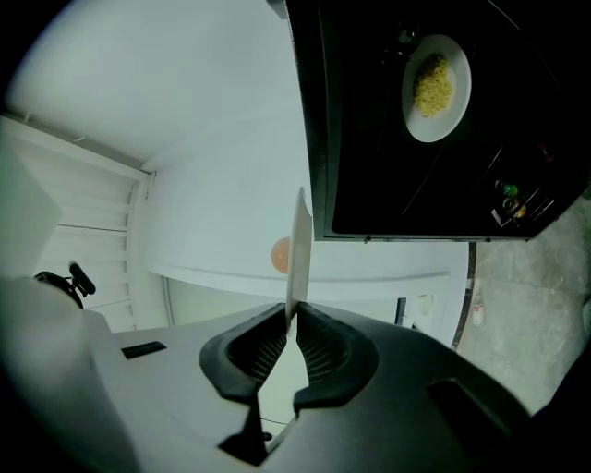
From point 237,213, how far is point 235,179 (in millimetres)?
219

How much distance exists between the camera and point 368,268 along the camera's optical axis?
62.5cm

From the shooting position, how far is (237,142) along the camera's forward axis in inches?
30.96

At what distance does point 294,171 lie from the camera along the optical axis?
0.704 metres

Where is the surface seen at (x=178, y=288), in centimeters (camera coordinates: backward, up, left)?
(-102.3, -49.6, 108.5)

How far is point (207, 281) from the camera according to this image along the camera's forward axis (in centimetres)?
80.5

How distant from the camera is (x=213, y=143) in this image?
0.836 metres

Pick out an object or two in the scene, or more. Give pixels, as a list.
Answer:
- plate (298,248)

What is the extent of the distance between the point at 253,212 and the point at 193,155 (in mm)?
793

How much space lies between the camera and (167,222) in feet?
3.033

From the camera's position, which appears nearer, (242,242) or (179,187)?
(242,242)

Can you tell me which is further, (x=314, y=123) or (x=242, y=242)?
(x=242, y=242)

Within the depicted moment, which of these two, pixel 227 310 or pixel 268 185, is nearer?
pixel 268 185

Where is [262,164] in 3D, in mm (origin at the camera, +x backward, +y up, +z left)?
(-744, 405, 191)

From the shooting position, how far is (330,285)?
2.140 ft

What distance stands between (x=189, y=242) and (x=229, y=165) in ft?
1.967

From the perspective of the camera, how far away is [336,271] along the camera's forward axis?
25.83 inches
